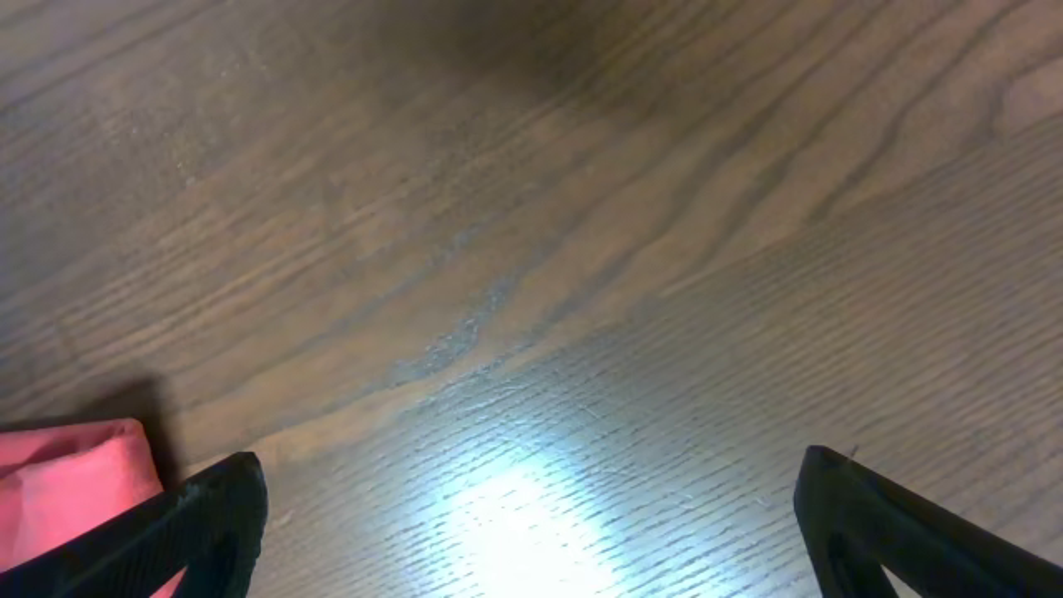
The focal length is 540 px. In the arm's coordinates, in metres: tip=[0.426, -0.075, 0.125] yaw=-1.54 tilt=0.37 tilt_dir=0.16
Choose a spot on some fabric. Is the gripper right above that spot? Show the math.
Fabric: at (78, 475)
Where the gripper would land: (544, 358)
Offset right in the image ≈ -0.187 m
Offset up in the image ≈ -0.046 m
Image right, in the arm's axes = (cos(yaw), sin(yaw)) = (cos(-1.54), sin(-1.54)) = (0.031, -1.000)
Image up, in the arm's axes = (-sin(yaw), cos(yaw)) = (1.000, 0.031)
Move = offset right × image right + offset up × image up = -0.187 × (0.031, -1.000) + (-0.046) × (1.000, 0.031) = (-0.052, 0.186) m
New position = tip + move = (0.426, -0.075) + (-0.052, 0.186) = (0.374, 0.111) m
Length of the move = √((-0.052)² + 0.186²) = 0.193 m
Lined up (within 0.02 m)? 0.193 ≥ 0.02, so no
